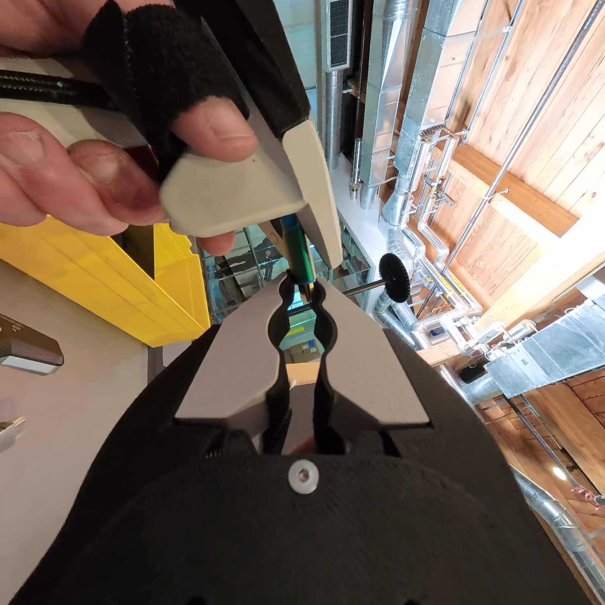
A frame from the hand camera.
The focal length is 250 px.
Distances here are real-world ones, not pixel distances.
A straight line from pixel (515, 82) to pixel (389, 150) would be 1.38 m long.
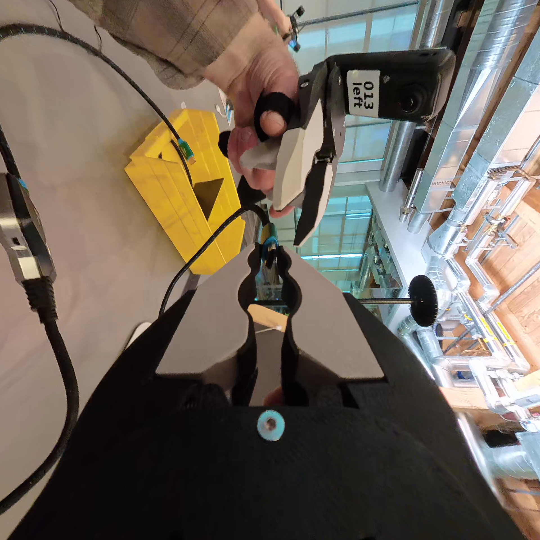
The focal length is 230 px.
A straight line from pixel (258, 154) to pixel (306, 61) would be 5.21 m long.
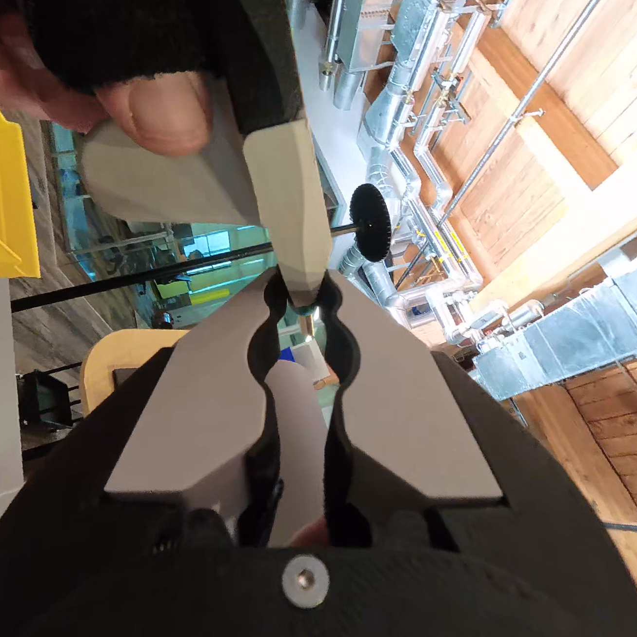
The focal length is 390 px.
A straight line from pixel (410, 157) to pixel (37, 122) would be 3.42 m long.
